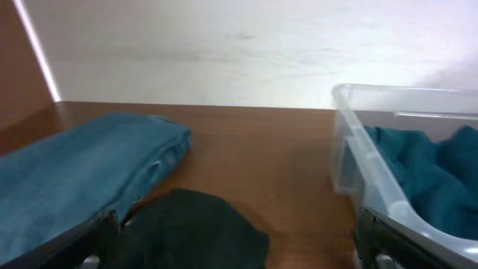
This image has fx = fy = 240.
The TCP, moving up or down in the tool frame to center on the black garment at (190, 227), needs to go 123mm down.
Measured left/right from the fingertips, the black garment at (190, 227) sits 50mm to the left.
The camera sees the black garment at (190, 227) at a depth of 249mm.
